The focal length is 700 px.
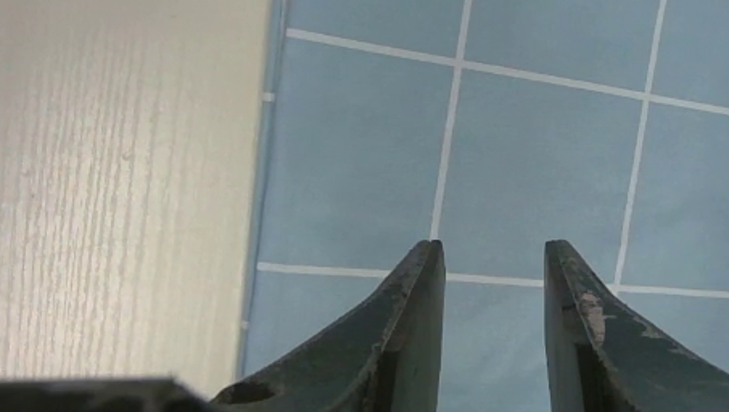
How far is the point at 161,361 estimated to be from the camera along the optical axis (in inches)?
10.33

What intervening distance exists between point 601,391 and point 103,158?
0.210m

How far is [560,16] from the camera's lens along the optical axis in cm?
26.1

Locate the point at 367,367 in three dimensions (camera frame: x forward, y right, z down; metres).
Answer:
(0.083, 0.001, 0.019)

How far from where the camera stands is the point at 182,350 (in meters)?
0.263

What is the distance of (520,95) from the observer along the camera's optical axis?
0.264m

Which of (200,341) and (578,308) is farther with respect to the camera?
(200,341)

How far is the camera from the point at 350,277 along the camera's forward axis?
0.266 meters

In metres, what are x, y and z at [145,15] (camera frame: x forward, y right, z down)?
(0.242, -0.070, -0.063)

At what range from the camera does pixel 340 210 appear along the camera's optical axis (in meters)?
0.262

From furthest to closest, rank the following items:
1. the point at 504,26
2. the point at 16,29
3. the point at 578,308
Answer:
the point at 504,26 → the point at 16,29 → the point at 578,308

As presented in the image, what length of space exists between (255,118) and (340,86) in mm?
31

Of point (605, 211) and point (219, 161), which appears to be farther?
point (605, 211)

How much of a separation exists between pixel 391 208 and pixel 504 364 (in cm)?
8.1

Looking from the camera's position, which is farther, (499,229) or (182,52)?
(499,229)

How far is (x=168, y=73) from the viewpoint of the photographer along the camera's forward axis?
246 mm

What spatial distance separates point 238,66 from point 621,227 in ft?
0.536

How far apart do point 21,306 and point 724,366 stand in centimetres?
28.0

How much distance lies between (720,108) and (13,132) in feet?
0.868

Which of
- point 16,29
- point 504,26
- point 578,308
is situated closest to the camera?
point 578,308

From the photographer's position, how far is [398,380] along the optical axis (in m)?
0.084

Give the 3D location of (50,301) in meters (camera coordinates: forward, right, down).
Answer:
(0.254, -0.101, 0.031)

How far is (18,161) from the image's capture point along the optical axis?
9.65 inches
